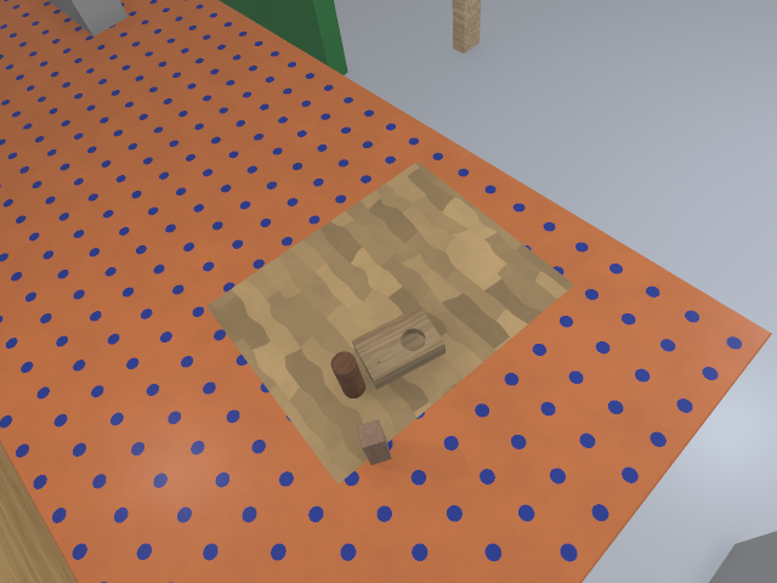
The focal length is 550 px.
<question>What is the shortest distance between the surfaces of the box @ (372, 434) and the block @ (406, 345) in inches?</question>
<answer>approximately 2.3 inches</answer>
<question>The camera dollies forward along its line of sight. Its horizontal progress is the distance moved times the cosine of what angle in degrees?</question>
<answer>approximately 58 deg</answer>
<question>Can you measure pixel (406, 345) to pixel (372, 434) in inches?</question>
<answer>approximately 5.3 inches</answer>
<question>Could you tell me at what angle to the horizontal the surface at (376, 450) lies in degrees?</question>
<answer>approximately 89 deg</answer>
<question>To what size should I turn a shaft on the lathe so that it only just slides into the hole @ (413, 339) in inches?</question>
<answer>approximately 1.1 inches</answer>
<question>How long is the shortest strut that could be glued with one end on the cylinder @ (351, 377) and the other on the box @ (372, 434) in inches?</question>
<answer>approximately 2.2 inches</answer>
